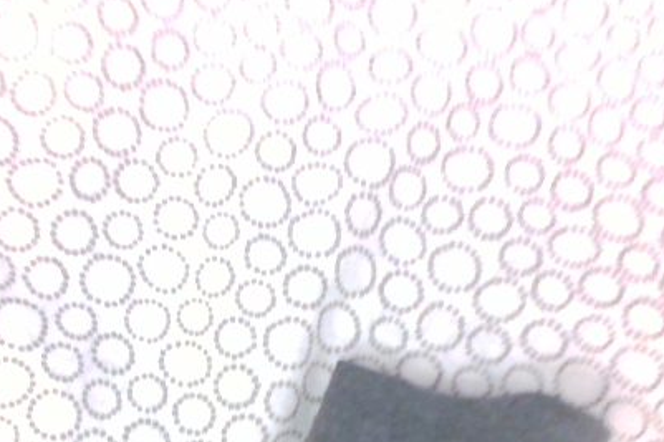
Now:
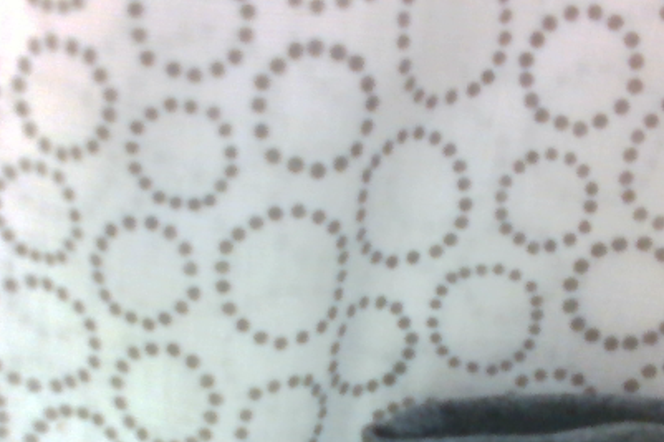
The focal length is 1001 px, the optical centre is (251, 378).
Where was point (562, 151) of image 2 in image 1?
[393, 320]
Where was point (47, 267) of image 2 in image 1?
[193, 339]
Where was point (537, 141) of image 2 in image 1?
[383, 315]
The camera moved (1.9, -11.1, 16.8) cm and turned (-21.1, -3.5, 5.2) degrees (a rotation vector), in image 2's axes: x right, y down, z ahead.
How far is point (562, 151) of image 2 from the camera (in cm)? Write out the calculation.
In image 1: (393, 320)
Lens distortion: small
Without the rotation = (393, 320) rotated by (21.1, 3.5, -5.2) degrees = (449, -97)
Shift in y = -97 - 151 = -248 px
Pixels from centre = -97 - 378 = -475 px
Depth = (focal length * move down - pixels from centre * move ahead) / shift = (1001 * (-11.1) - (-475) * 16.8) / (-248) = (-11111.1 - (-7980)) / (-248) = -3131.1 / (-248) = 12.6 cm
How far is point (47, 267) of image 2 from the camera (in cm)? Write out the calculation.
In image 1: (193, 339)
Lens distortion: small
Without the rotation = (193, 339) rotated by (21.1, 3.5, -5.2) degrees = (231, -50)
Shift in y = -50 - 267 = -317 px
Pixels from centre = -50 - 378 = -428 px
Depth = (focal length * move down - pixels from centre * move ahead) / shift = (1001 * (-11.1) - (-428) * 16.8) / (-317) = (-11111.1 - (-7190.4)) / (-317) = -3920.7 / (-317) = 12.4 cm
